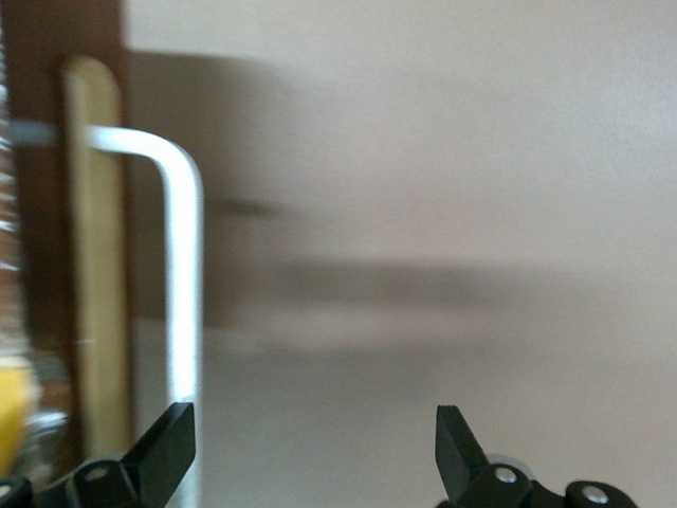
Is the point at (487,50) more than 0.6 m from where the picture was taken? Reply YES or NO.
NO
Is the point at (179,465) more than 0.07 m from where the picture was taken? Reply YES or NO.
YES
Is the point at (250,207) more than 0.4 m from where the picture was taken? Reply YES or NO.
NO
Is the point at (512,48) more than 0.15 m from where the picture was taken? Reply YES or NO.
YES
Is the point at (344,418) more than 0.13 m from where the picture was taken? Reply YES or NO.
YES
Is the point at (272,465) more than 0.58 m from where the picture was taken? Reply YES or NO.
NO
